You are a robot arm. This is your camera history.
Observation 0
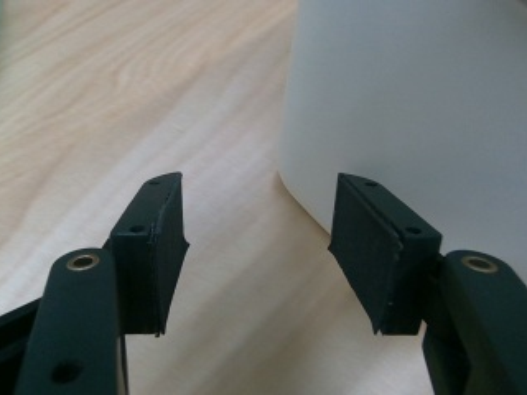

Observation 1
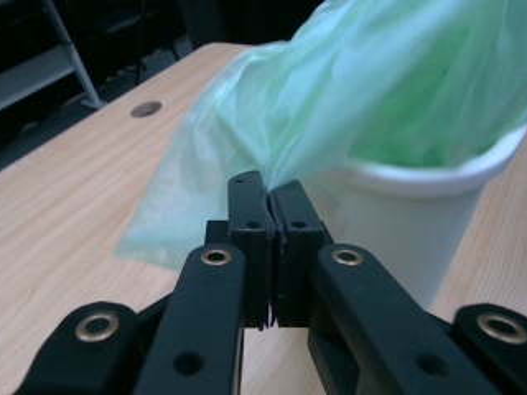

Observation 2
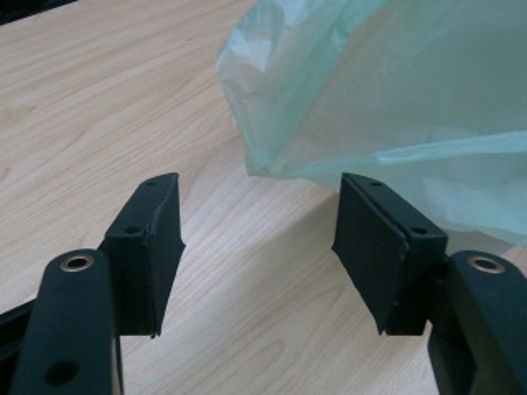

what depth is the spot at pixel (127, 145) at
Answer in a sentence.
The estimated depth of the spot at pixel (127, 145) from the camera is 278 millimetres.
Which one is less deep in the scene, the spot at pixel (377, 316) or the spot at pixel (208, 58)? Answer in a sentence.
Checking the spot at pixel (377, 316) against the spot at pixel (208, 58), the one with less depth is the spot at pixel (377, 316).
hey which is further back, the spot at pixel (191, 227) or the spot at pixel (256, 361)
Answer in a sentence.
From the camera's viewpoint, the farther of the spot at pixel (191, 227) and the spot at pixel (256, 361) is the spot at pixel (191, 227).
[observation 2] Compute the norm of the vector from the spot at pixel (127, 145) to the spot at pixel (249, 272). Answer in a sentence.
The direct distance between the spot at pixel (127, 145) and the spot at pixel (249, 272) works out to 146 millimetres.
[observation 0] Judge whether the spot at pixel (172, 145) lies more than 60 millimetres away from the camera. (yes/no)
Yes
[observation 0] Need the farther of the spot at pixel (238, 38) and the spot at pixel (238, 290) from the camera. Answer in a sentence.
Looking at the spot at pixel (238, 38) and the spot at pixel (238, 290), the one further back is the spot at pixel (238, 38).
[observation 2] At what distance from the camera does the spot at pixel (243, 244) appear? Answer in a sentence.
The depth of the spot at pixel (243, 244) is 228 millimetres.
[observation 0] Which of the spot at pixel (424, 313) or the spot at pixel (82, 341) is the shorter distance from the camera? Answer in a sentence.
For the spot at pixel (424, 313) versus the spot at pixel (82, 341), closer to the camera is the spot at pixel (82, 341).
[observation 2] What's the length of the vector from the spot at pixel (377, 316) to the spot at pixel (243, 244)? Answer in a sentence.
Between the spot at pixel (377, 316) and the spot at pixel (243, 244), the distance is 144 millimetres.
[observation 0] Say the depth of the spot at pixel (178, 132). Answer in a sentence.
The image puts the spot at pixel (178, 132) at a depth of 164 millimetres.
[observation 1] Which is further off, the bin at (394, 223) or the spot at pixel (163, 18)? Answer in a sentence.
Depth comparison of the bin at (394, 223) and the spot at pixel (163, 18): the farther is the spot at pixel (163, 18).
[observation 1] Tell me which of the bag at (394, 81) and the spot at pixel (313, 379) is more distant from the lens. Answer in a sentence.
Of the bag at (394, 81) and the spot at pixel (313, 379), the one with the larger depth is the spot at pixel (313, 379).
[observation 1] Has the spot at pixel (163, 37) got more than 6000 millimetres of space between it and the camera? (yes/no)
No
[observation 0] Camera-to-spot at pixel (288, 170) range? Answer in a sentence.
As far as I can tell, the spot at pixel (288, 170) is 143 millimetres from the camera.
